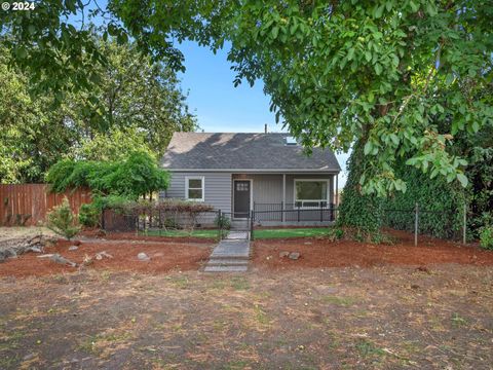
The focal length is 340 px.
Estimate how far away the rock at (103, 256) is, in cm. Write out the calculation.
Endpoints: (94, 258), (112, 255)
Actual size ≈ 42.2 cm
Size in the image = √((112 - 94)² + (258 - 255)²) = 18 px
Distance = focal length × actual size / size in the image = 340 × 42.2 / 18 = 797.1 cm
